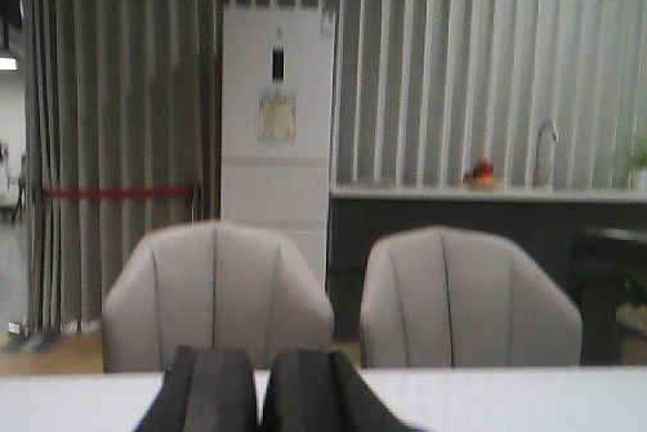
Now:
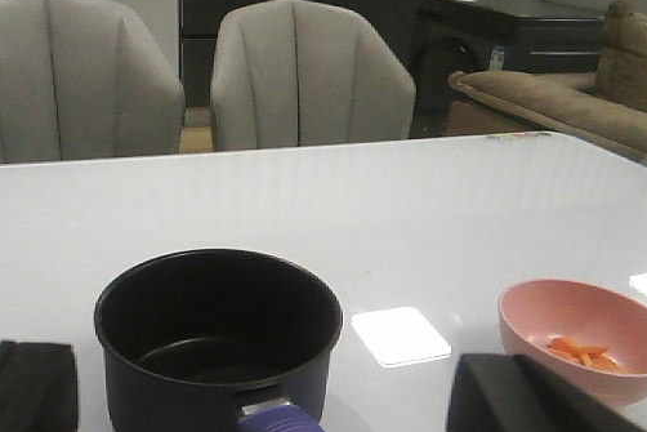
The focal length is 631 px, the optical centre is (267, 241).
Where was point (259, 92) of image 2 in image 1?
[410, 316]
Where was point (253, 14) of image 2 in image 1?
[402, 242]
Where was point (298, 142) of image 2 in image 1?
[451, 367]
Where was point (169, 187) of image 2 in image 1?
hidden
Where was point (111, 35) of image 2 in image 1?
[269, 261]
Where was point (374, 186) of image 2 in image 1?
[549, 412]
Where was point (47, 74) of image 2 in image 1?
[208, 296]
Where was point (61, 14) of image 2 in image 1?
[226, 243]
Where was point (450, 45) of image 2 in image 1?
[613, 280]
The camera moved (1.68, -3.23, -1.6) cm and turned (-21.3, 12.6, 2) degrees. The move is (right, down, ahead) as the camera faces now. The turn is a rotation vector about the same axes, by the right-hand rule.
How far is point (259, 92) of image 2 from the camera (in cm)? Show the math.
Match in image 1: (410, 316)
Lens distortion: small
Corrected for the turn = (410, 316) rotated by (21.3, -12.6, -2) degrees = (268, 75)
Shift in y = 75 - 92 = -17 px
Pixels from centre = 75 - 241 = -166 px
Depth = (focal length * move down - pixels from centre * move ahead) / shift = (631 * (-3.23) - (-166) * (-1.6)) / (-17) = (-2038.13 - 265.6) / (-17) = -2303.73 / (-17) = 135.5 cm
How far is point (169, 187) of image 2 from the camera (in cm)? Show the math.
Match in image 1: hidden, so can't triangulate
Depth by eye ≈ 83.1 cm
